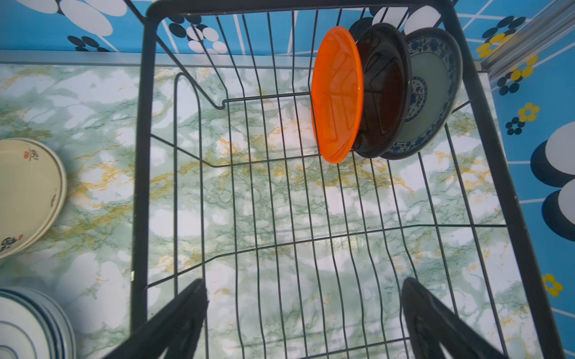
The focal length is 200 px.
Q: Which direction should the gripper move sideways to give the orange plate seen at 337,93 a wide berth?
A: left
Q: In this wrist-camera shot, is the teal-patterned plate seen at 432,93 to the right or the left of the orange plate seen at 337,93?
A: right
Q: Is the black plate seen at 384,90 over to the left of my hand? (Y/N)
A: N.
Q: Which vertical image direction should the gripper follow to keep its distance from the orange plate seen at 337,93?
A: down
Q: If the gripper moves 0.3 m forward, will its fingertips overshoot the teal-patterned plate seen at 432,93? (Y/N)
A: Y.
